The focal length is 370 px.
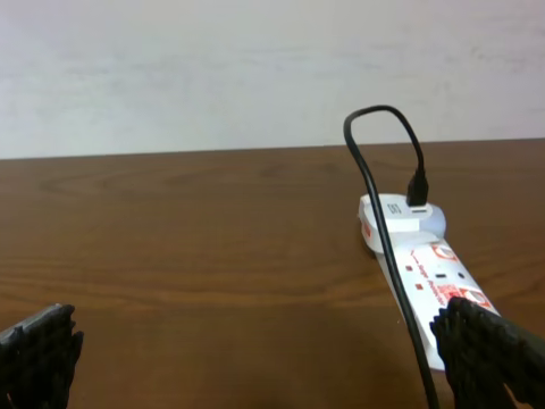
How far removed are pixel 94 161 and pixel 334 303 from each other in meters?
0.477

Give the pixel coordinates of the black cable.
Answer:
(380,217)

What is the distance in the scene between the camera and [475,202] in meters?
0.458

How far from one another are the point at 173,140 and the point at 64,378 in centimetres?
56.0

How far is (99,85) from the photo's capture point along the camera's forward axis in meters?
0.558

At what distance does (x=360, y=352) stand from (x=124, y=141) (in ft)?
1.659

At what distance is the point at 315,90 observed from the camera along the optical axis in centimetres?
57.7

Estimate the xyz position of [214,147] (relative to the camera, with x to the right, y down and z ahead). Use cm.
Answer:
(-10.0, -9.7, 62.0)

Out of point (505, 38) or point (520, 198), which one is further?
point (505, 38)

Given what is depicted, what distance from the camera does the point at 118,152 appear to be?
24.37 inches

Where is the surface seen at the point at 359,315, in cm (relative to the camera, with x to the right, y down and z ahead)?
(7.1, 9.2, 31.1)

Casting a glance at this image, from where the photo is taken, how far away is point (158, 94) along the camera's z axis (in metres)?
0.570

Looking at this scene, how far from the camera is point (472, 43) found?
55.0 centimetres

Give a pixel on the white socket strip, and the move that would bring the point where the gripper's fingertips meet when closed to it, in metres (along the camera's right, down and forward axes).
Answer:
(413, 252), offset (0.130, 0.008, 0.238)

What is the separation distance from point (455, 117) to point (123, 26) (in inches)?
20.87

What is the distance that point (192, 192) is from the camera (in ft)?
1.632

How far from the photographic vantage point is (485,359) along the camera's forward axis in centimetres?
7.9

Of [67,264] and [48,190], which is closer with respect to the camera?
[67,264]

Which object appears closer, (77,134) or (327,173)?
(327,173)
